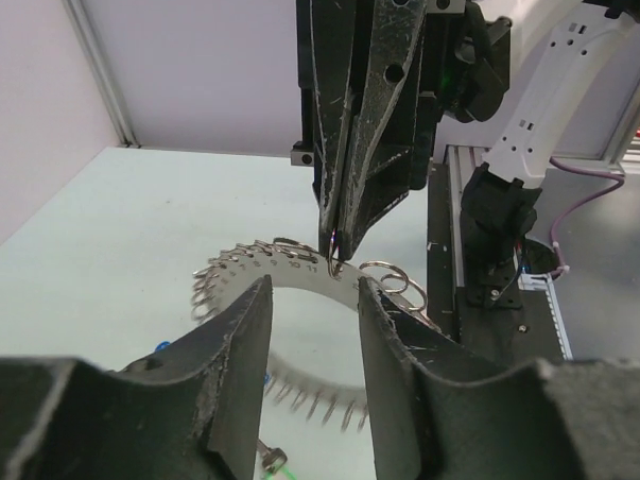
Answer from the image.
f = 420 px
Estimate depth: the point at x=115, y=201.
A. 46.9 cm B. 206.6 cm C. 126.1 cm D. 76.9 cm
D

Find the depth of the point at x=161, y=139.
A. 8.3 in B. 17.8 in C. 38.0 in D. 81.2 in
C

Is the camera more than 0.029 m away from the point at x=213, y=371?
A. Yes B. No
A

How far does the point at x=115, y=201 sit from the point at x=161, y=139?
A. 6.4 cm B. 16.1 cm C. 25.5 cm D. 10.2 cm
C

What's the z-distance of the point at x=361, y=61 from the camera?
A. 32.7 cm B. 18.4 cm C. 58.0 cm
B

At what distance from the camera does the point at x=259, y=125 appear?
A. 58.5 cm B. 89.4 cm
B

